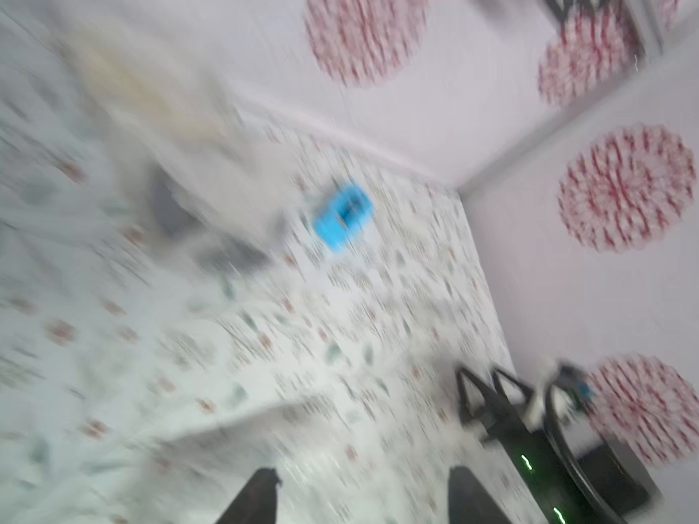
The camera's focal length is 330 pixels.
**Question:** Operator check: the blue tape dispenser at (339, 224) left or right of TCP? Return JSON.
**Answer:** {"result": "left"}

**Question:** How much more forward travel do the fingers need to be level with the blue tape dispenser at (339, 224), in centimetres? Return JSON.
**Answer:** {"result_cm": 40.2}

